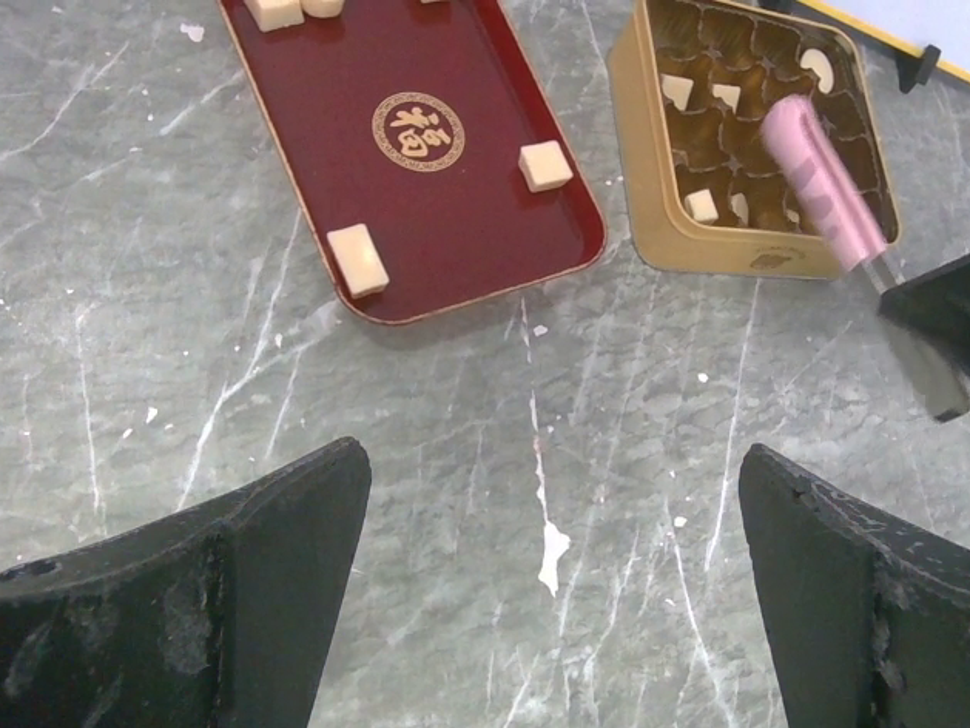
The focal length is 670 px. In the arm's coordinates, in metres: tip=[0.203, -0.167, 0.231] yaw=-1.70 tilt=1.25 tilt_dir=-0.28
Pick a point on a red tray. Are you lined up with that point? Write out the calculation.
Red tray: at (477, 238)
Where the gripper would land, going straight down: (388, 532)
Gap right in the picture ≈ 0.033 m
Gap up in the picture ≈ 0.175 m
Picture right, in the arm's axes = (cos(yaw), sin(yaw)) = (cos(-1.70), sin(-1.70)) = (-0.129, -0.992)
Picture up, in the arm's axes = (-sin(yaw), cos(yaw)) = (0.992, -0.129)
Move = gap right · picture right + gap up · picture up = 0.033 · (-0.129, -0.992) + 0.175 · (0.992, -0.129) = (0.169, -0.055) m
Target = tip + move = (0.203, -0.167) + (0.169, -0.055) = (0.372, -0.222) m
Distance to move = √(0.169² + (-0.055)²) = 0.178 m
Lined up (within 0.02 m)? 0.178 ≥ 0.02, so no
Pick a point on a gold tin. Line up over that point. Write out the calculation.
Gold tin: at (713, 42)
Where the gripper would land, going straight down: (388, 532)
Gap right in the picture ≈ 0.177 m
Gap up in the picture ≈ 0.340 m
Picture right, in the arm's axes = (cos(yaw), sin(yaw)) = (cos(-1.70), sin(-1.70)) = (-0.129, -0.992)
Picture up, in the arm's axes = (-sin(yaw), cos(yaw)) = (0.992, -0.129)
Move = gap right · picture right + gap up · picture up = 0.177 · (-0.129, -0.992) + 0.340 · (0.992, -0.129) = (0.314, -0.219) m
Target = tip + move = (0.203, -0.167) + (0.314, -0.219) = (0.517, -0.386) m
Distance to move = √(0.314² + (-0.219)²) = 0.383 m
Lined up to begin with (within 0.02 m)? 0.383 ≥ 0.02, so no
